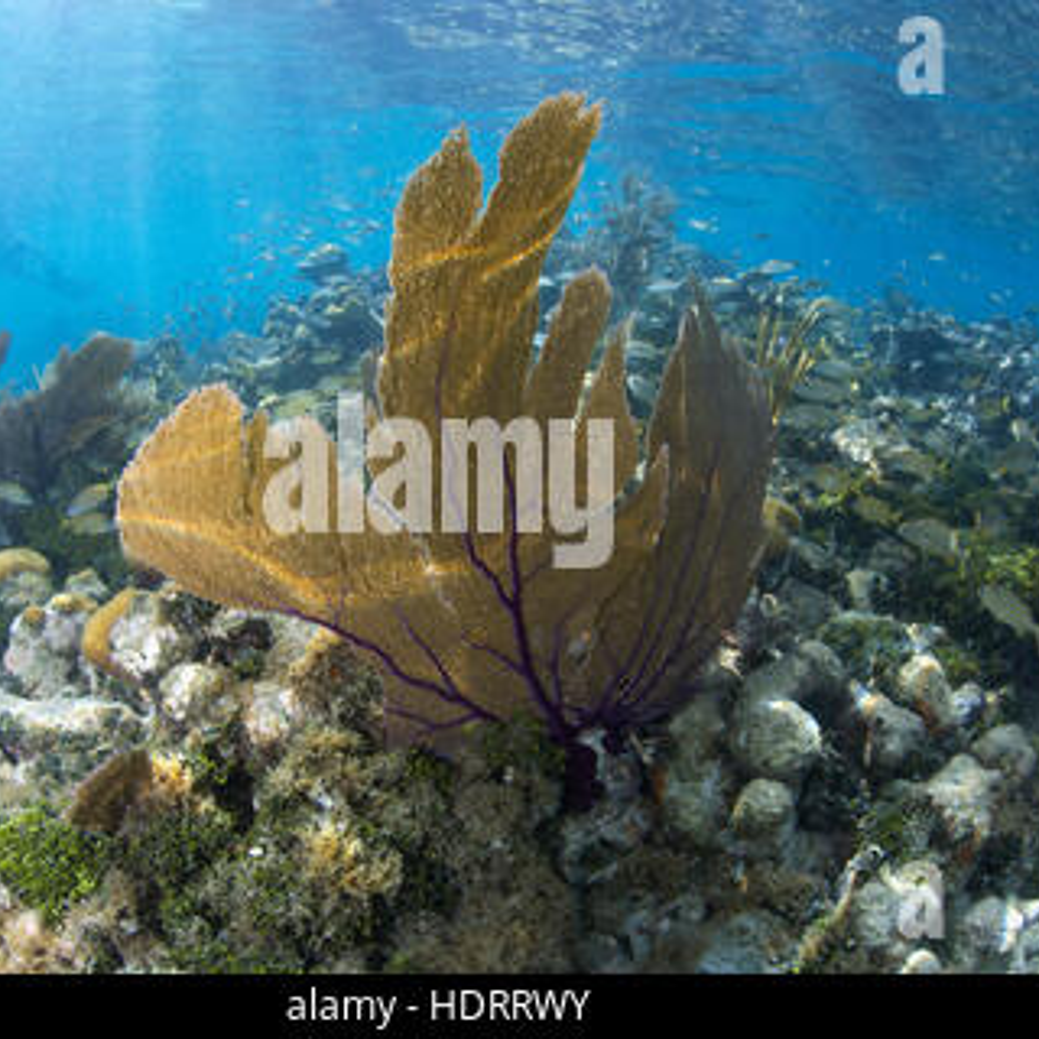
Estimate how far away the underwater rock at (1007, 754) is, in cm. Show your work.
Opposite edges: (971, 751), (1036, 751)
True span ≈ 28.6 cm
Span in pixels = 1036 - 971 = 65 px
Focal length ≈ 780 px
Depth = focal length · true span / span in pixels = 780 · 28.6 / 65 = 343.2 cm
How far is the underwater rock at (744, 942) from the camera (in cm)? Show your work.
Opposite edges: (697, 959), (793, 959)
True span ≈ 32.0 cm
Span in pixels = 793 - 697 = 96 px
Depth = focal length · true span / span in pixels = 780 · 32.0 / 96 = 260.0 cm
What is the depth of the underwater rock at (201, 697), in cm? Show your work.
Opposite edges: (158, 690), (233, 690)
True span ≈ 30.8 cm
Span in pixels = 233 - 158 = 75 px
Depth = focal length · true span / span in pixels = 780 · 30.8 / 75 = 320.3 cm
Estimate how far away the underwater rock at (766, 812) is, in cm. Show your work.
Opposite edges: (731, 808), (795, 808)
True span ≈ 23.2 cm
Span in pixels = 795 - 731 = 64 px
Depth = focal length · true span / span in pixels = 780 · 23.2 / 64 = 282.8 cm
